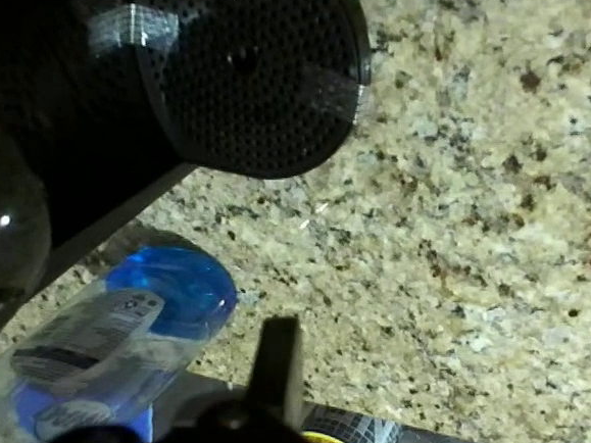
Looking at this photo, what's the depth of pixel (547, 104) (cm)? 34.6 cm.
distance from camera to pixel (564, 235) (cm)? 37.0 cm.
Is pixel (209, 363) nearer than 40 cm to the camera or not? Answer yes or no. No.
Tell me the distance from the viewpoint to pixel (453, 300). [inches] 16.4 in.
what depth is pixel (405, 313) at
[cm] 43.5 cm.
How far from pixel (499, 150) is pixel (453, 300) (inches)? 3.8 in.
